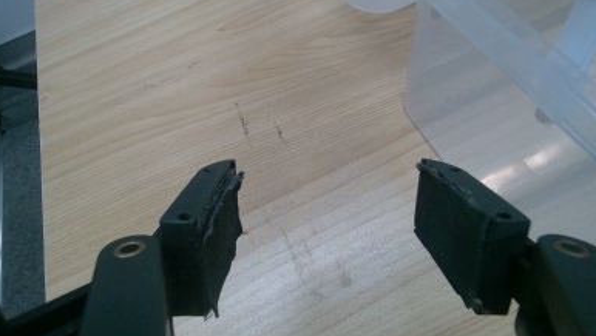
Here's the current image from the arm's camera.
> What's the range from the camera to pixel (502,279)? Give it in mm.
~73 millimetres
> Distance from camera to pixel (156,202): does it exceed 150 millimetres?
Yep
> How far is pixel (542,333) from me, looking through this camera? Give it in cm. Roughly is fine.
~6 centimetres
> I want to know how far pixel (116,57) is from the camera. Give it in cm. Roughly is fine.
~28 centimetres
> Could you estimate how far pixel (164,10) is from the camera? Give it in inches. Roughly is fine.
~12 inches
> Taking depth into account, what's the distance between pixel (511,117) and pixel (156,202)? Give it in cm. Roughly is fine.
~20 centimetres
